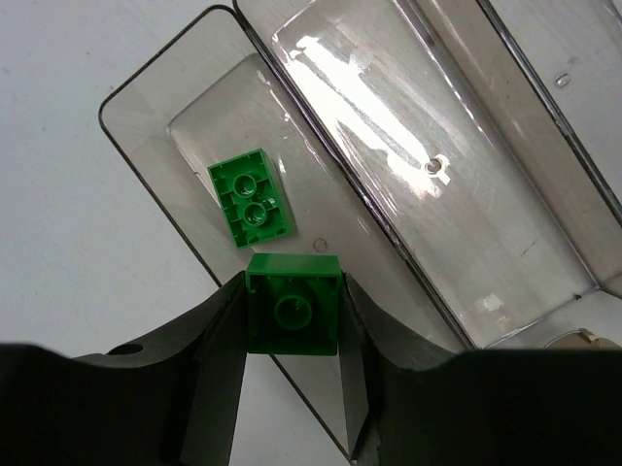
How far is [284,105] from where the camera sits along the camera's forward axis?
0.216 meters

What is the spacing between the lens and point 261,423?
254 millimetres

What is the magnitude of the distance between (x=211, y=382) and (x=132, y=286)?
0.190 metres

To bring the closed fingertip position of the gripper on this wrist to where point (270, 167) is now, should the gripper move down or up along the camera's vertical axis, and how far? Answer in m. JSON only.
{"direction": "up", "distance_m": 0.055}

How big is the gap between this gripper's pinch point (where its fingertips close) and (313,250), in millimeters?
81

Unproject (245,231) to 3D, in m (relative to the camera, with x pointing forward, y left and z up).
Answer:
(0.212, 0.037, 0.004)

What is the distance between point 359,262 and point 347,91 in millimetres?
98

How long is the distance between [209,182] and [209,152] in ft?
0.056

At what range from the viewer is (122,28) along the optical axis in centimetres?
22.1

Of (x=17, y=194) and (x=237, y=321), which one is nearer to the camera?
(x=237, y=321)

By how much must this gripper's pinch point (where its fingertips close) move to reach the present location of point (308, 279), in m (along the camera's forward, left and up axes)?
(-0.010, -0.005, 0.002)

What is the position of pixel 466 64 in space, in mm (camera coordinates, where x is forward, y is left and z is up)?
(200, -82, 92)

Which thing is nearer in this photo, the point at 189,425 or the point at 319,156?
the point at 189,425

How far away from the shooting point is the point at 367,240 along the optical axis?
0.224 meters

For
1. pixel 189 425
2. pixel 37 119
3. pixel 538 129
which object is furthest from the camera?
pixel 37 119

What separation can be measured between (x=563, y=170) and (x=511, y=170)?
0.086 feet

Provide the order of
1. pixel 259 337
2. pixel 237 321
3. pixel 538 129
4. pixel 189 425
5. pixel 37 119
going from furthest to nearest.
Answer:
pixel 37 119 → pixel 538 129 → pixel 259 337 → pixel 237 321 → pixel 189 425

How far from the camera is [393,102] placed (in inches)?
8.26

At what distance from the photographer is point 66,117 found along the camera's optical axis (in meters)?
0.234

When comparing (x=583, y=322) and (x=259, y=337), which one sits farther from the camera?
(x=583, y=322)

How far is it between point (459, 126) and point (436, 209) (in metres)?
0.047

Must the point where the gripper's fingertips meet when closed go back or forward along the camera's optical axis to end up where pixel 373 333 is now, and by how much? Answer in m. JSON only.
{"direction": "back", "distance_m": 0.063}

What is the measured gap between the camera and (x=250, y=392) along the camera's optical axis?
9.90 inches

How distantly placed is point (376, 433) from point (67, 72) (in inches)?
10.49

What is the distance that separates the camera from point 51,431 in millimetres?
38

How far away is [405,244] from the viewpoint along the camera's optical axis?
221mm

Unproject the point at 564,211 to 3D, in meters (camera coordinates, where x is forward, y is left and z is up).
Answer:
(0.207, -0.139, 0.015)
